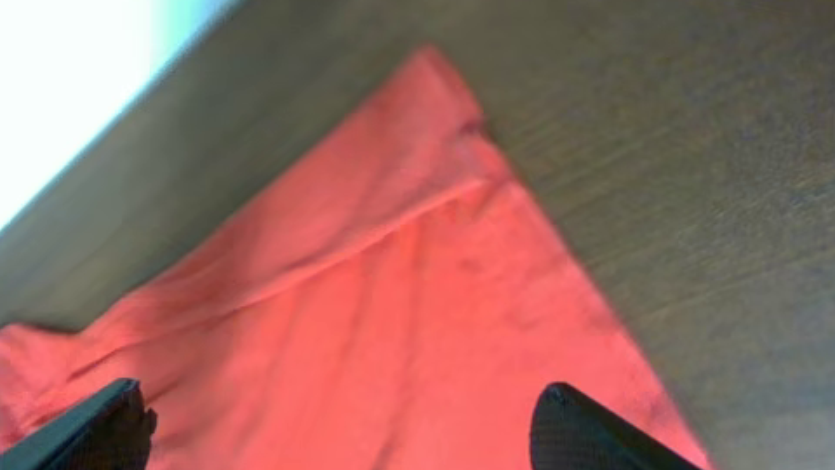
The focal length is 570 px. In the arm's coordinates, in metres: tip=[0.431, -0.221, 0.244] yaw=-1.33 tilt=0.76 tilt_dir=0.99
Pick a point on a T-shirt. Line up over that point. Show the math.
T-shirt: at (347, 345)
Where the gripper would land: (596, 306)
Offset right in the image ≈ -0.163 m
Offset up in the image ≈ -0.036 m
Image right, in the arm's axes = (cos(yaw), sin(yaw)) = (cos(-1.33), sin(-1.33)) = (0.238, -0.971)
Image up, in the arm's axes = (-sin(yaw), cos(yaw)) = (0.971, 0.238)
Move = offset right × image right + offset up × image up = -0.163 × (0.238, -0.971) + (-0.036) × (0.971, 0.238) = (-0.074, 0.150) m
Target = tip + move = (0.431, -0.221) + (-0.074, 0.150) = (0.357, -0.071) m
Length of the move = √((-0.074)² + 0.150²) = 0.167 m
Already lined up (within 0.02 m)? 0.167 ≥ 0.02, so no
